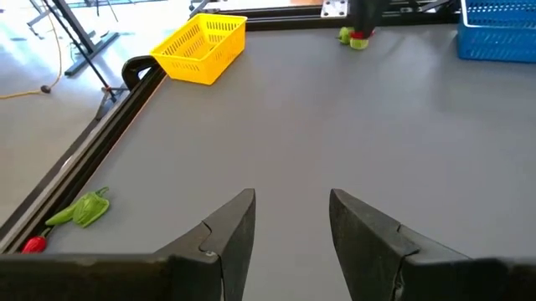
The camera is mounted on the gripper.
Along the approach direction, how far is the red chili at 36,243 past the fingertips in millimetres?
Around 136 mm

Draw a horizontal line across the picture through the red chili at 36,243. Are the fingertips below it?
No

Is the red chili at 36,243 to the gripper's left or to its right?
Left

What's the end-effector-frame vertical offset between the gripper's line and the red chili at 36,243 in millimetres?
Down 131 mm

